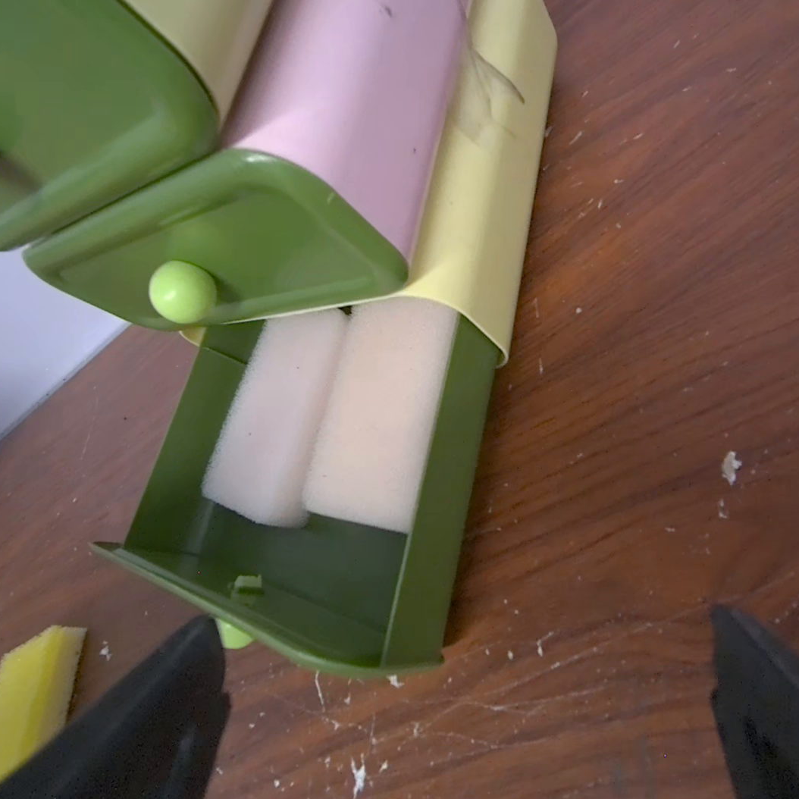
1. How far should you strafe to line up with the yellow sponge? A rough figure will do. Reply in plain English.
I need to move sideways to line up with the yellow sponge, and the move is 27 cm to the left.
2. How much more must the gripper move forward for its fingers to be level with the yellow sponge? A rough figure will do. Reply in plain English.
To be level with the yellow sponge, the gripper must still advance 13 cm.
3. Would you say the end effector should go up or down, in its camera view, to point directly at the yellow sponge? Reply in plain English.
In the camera picture, the vertical way to aim at the yellow sponge is down.
